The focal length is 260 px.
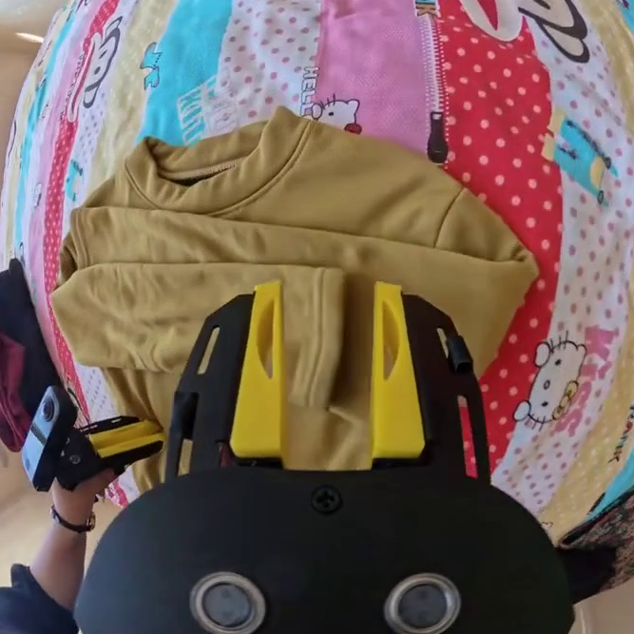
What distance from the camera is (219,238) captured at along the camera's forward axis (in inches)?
8.69

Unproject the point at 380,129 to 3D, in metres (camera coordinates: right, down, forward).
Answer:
(0.053, -0.157, 0.184)

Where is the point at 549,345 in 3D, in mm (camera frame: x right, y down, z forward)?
(203, 29, 177)

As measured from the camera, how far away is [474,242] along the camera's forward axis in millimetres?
174

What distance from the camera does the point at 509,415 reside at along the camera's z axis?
20.4 centimetres

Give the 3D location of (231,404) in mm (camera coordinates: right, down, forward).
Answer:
(-24, 25, 72)

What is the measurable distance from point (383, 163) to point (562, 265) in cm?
17.5

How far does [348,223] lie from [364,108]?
0.357 feet

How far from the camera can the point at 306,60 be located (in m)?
0.185

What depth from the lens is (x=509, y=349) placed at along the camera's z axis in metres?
0.193

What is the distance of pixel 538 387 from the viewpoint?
187 millimetres

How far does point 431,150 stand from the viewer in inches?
7.01

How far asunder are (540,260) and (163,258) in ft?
1.151

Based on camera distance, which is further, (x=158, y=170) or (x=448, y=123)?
(x=158, y=170)

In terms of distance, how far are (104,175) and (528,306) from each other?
0.527 metres

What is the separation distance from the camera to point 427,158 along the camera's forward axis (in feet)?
0.592

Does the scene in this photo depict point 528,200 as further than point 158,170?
No

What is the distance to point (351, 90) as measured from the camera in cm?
18.3

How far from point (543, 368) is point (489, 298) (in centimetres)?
10.0

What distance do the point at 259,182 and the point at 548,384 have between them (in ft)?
1.053
